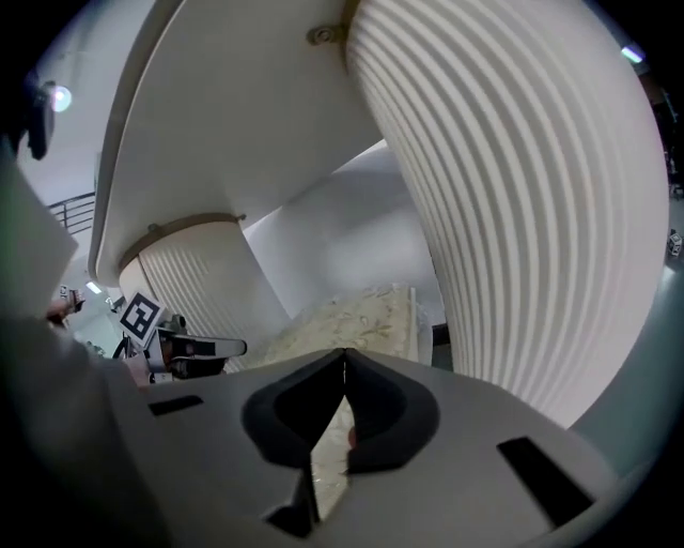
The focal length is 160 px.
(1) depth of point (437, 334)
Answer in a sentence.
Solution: The camera depth at point (437, 334) is 89.7 centimetres.
